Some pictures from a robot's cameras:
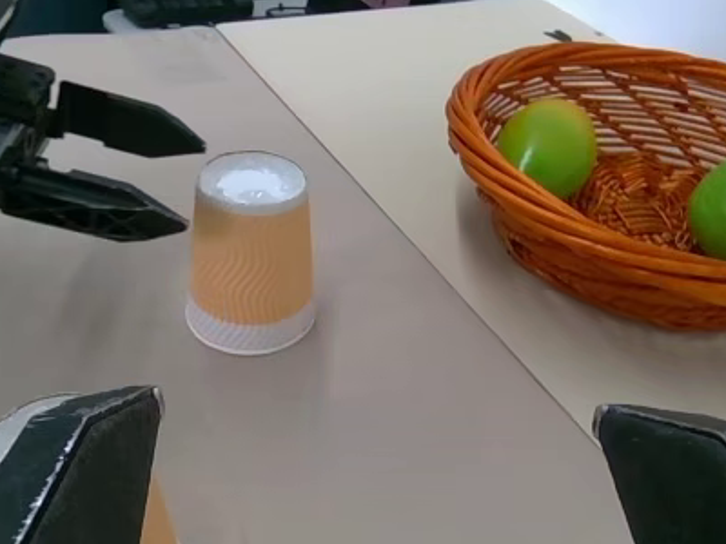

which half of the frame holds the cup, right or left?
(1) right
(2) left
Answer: (2)
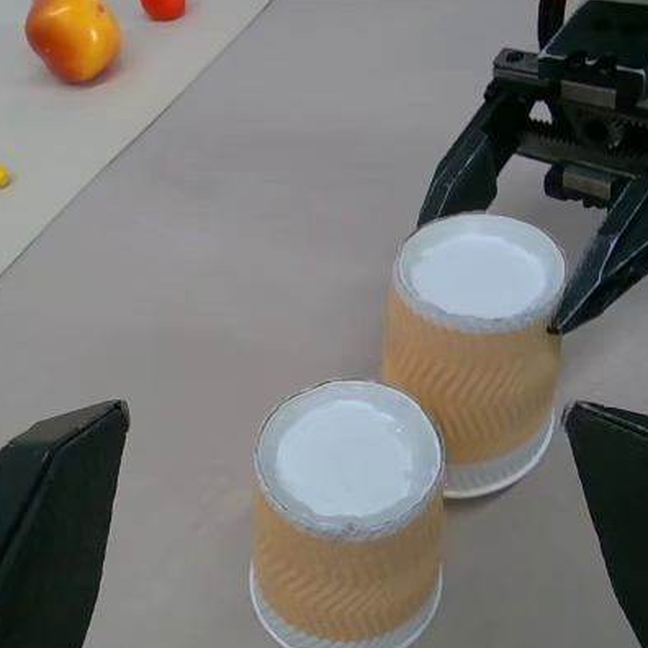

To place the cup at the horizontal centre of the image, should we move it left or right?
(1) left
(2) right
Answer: (1)
